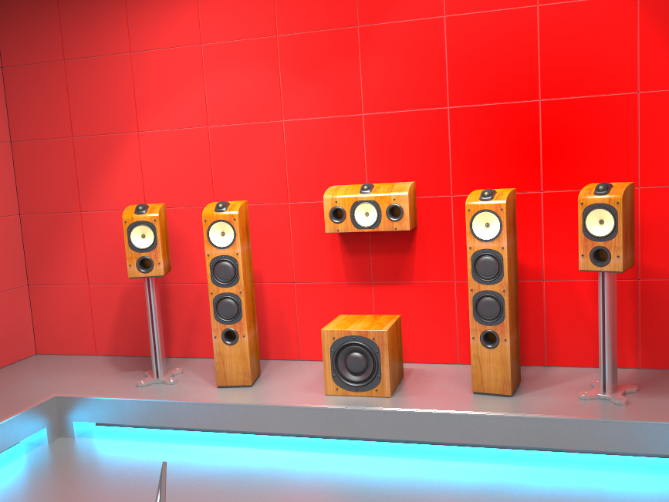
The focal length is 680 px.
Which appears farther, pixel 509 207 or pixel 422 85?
pixel 422 85

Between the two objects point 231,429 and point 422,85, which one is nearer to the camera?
point 231,429

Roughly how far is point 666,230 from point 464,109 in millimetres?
1265

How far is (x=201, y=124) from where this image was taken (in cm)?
431

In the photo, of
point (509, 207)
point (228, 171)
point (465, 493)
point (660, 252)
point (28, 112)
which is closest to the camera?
point (465, 493)

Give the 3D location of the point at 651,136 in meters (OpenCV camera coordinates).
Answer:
(1.67, -0.60, 3.57)

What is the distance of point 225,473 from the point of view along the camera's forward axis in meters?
3.35

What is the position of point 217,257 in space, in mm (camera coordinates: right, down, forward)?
(-642, 34, 3790)

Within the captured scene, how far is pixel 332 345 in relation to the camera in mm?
3599

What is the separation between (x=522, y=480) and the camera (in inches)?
121

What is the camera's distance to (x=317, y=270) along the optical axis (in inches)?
166

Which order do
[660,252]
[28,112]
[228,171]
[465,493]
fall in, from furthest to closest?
[28,112] → [228,171] → [660,252] → [465,493]

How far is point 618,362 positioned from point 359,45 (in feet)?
7.62

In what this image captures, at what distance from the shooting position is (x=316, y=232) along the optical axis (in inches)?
165

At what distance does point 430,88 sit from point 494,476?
210cm

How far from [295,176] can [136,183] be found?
3.63 feet

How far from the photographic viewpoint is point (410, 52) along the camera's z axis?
388cm

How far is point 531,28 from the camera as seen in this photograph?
3674 millimetres

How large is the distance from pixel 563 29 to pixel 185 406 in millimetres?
2862

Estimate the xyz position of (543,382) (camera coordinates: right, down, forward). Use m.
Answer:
(1.11, 0.70, 3.62)

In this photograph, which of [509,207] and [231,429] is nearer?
[509,207]

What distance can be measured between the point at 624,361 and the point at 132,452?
8.98 ft

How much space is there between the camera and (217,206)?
377 cm
